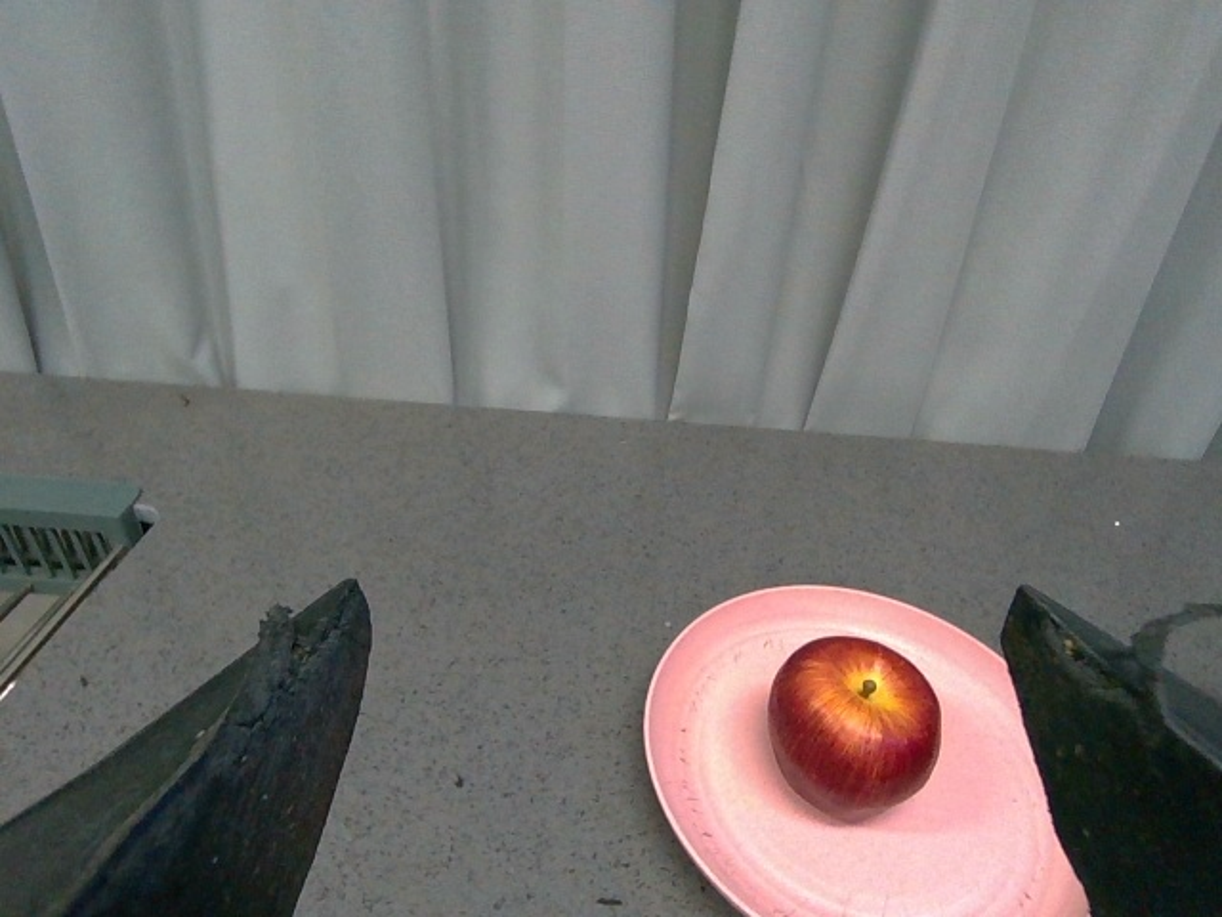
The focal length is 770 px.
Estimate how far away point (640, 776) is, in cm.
39.6
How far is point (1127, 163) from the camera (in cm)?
57.5
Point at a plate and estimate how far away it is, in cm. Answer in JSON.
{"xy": [969, 849], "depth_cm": 36.7}
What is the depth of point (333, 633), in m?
0.086
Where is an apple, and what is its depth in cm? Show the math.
Position in the image: (854, 711)
Endpoints: (854, 637), (854, 820)
Span in the image = 820 - 637 = 183 px
Real span ≈ 8.5 cm
Distance = focal length × real span / span in the image = 770 × 8.5 / 183 = 35.8 cm
